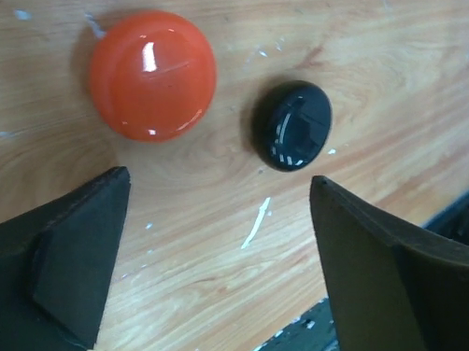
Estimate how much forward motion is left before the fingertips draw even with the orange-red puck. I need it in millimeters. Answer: 16 mm.
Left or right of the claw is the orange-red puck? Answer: Left.
